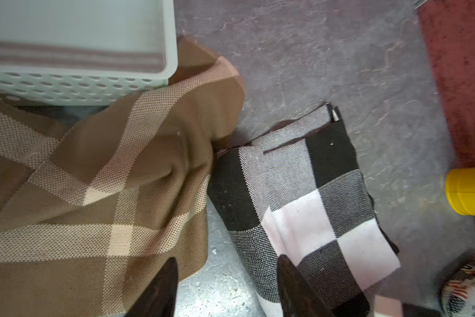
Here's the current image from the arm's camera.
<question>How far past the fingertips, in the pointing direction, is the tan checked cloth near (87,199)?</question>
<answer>Measured along the approach axis, the fingertips are short of the tan checked cloth by 3.3in.</answer>
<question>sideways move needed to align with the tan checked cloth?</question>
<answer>Taken left-right from the claw, the tan checked cloth is located 5.5in to the left.</answer>
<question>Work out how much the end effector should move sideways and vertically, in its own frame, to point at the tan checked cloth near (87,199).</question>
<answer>The in-plane displacement from the gripper axis to the tan checked cloth near (87,199) amounts to 5.5in to the left and 1.1in down.</answer>
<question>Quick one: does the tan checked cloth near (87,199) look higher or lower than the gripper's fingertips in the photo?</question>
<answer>In the photo, the tan checked cloth near (87,199) appears higher than the gripper's fingertips.</answer>
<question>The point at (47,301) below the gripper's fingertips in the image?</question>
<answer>Yes.</answer>
